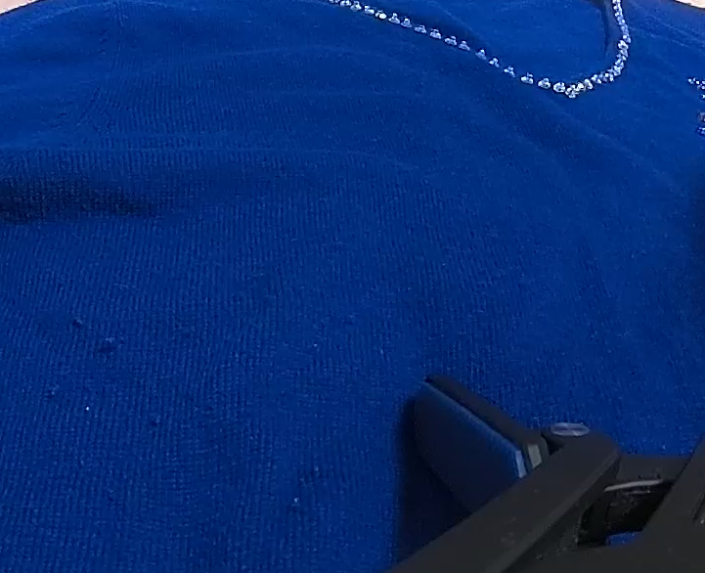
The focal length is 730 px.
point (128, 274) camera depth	0.17m
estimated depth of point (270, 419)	0.15m
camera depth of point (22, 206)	0.18m
